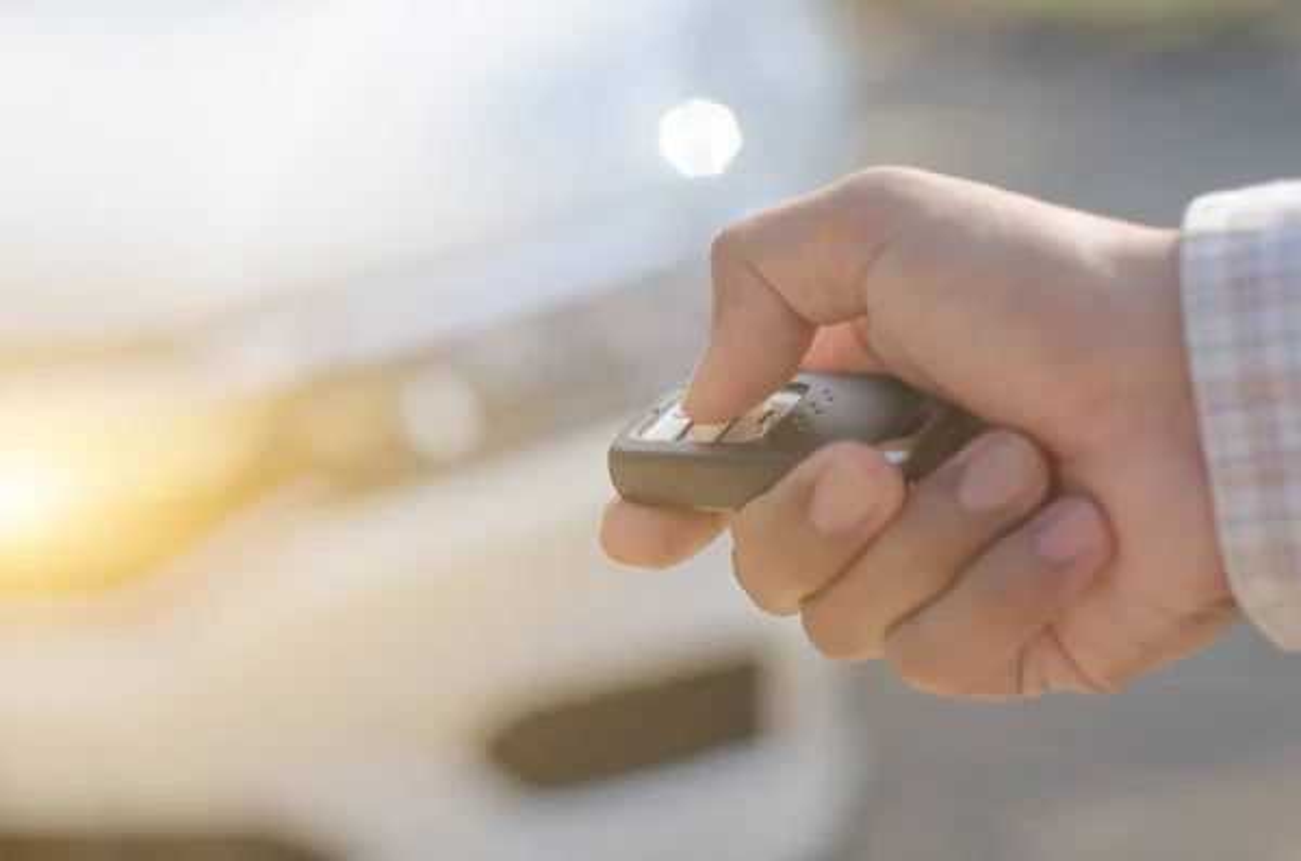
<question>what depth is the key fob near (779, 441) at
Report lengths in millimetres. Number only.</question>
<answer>452</answer>
